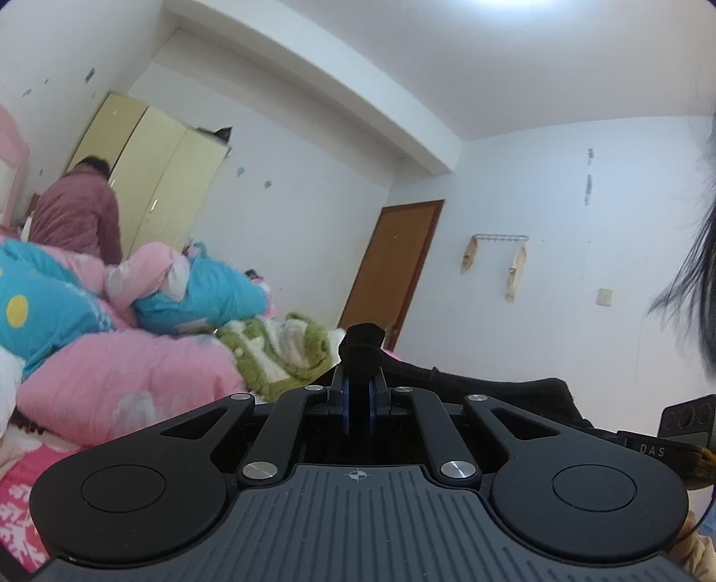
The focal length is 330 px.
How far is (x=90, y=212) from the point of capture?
82.5cm

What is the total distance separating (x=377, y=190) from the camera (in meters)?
3.193

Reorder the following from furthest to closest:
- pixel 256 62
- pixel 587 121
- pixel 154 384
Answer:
pixel 256 62, pixel 587 121, pixel 154 384

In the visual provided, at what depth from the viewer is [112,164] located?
1.587 meters

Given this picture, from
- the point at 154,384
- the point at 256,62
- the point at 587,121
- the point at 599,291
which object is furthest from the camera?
the point at 256,62

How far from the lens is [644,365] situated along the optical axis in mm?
1094

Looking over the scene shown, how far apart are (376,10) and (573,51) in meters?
1.214

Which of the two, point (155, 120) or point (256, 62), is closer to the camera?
point (155, 120)

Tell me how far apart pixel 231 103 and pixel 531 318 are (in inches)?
106.65

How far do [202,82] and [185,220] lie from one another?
4.101 feet

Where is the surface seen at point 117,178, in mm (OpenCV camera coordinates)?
(-1541, -750, 1646)

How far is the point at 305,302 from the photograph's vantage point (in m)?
2.996

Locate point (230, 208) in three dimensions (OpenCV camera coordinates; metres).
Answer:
(-1.029, -0.700, 2.501)

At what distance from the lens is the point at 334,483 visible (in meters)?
0.057

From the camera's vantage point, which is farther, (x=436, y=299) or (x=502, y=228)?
(x=436, y=299)

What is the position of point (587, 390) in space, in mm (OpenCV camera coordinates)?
(1091, 448, 1289)

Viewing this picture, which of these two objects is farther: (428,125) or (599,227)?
(428,125)

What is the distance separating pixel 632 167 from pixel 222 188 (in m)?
2.875

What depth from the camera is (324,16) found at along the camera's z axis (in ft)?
5.537

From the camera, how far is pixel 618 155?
142.8 centimetres

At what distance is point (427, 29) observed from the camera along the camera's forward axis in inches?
61.63

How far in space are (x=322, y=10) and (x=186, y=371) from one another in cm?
232.3

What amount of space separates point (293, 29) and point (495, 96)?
4.791 feet
